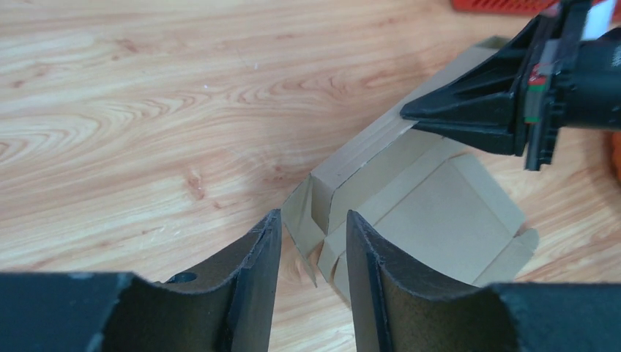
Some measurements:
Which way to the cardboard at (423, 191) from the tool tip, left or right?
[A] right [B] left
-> [A] right
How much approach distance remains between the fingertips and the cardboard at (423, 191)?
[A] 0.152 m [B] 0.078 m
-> [A] 0.152 m
